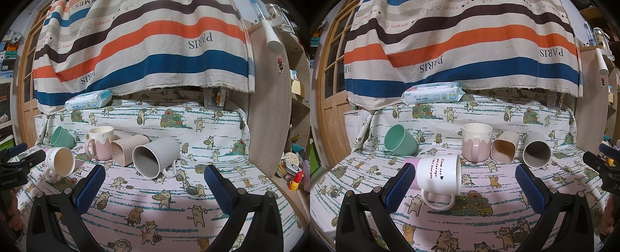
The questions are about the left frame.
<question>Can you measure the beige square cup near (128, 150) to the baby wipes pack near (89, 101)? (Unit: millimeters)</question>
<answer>~267 millimeters</answer>
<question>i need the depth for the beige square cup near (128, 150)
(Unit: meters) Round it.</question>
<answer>~0.31 meters</answer>
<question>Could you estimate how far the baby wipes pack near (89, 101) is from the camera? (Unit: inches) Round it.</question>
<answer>~16 inches</answer>
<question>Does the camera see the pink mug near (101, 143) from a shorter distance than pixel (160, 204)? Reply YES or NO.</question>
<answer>NO</answer>
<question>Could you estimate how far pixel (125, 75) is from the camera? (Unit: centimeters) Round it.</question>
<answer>~41 centimeters</answer>
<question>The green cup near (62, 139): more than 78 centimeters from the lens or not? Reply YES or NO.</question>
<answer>NO</answer>
